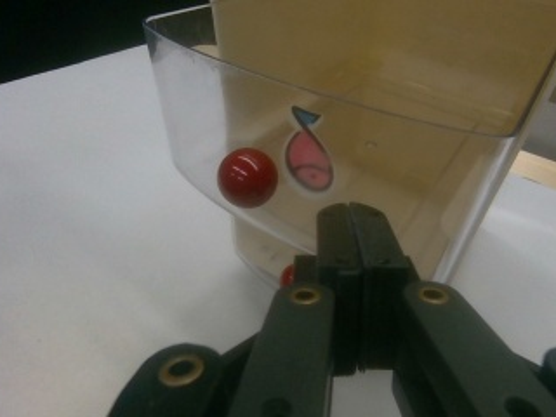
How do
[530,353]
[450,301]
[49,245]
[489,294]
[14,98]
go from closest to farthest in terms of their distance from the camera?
[450,301]
[530,353]
[489,294]
[49,245]
[14,98]

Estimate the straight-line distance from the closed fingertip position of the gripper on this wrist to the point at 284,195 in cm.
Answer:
2.1

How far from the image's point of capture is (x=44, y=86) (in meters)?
0.462

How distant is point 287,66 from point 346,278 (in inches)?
6.22

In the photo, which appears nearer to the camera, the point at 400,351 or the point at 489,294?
the point at 400,351

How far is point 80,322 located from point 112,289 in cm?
2.6

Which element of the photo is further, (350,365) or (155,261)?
(155,261)

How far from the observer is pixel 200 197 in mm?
318

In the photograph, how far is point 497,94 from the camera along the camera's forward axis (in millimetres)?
229

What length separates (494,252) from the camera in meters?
0.273

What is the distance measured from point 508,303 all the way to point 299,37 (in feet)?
0.700

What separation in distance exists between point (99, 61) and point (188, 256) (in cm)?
38.1

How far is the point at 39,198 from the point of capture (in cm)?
31.3

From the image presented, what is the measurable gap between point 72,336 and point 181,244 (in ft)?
0.281

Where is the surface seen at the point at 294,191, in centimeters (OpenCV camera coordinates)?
(0.5, -0.5, 11.3)

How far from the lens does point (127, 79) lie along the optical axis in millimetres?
485

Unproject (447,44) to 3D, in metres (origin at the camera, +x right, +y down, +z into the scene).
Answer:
(0.109, -0.106, 0.232)

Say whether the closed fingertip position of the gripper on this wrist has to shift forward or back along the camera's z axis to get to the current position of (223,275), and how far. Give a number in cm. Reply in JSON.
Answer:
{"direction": "forward", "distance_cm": 14.6}

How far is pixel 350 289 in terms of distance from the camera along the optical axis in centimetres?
7.4

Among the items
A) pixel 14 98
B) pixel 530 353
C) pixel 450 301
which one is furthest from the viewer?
pixel 14 98

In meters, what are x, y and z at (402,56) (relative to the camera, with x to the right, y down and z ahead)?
(0.085, -0.104, 0.251)

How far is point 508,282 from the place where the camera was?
251 mm

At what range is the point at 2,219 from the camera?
0.295 metres

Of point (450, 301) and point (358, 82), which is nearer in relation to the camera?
point (450, 301)

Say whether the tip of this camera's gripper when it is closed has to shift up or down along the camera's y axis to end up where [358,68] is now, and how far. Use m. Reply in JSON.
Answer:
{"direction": "up", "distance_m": 0.103}

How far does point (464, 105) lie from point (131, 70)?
0.425 m

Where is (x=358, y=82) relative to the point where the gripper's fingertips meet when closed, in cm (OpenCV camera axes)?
(3.7, -9.5, 14.8)
